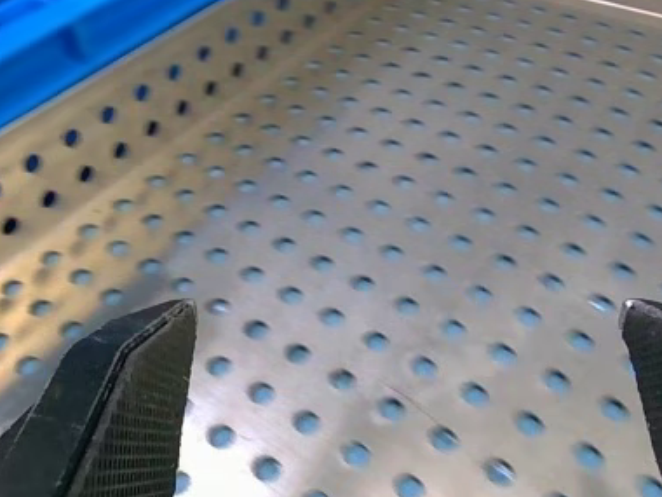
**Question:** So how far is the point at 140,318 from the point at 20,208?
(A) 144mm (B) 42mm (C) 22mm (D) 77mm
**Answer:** A

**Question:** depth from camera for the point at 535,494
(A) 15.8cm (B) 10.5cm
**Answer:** A

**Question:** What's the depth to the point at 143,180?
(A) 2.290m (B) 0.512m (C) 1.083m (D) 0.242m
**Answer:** D

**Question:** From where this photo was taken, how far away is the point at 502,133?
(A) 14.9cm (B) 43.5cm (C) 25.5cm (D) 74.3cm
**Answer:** C

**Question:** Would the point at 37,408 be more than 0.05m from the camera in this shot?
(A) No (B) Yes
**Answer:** B

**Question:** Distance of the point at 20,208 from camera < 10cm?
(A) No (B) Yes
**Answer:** A

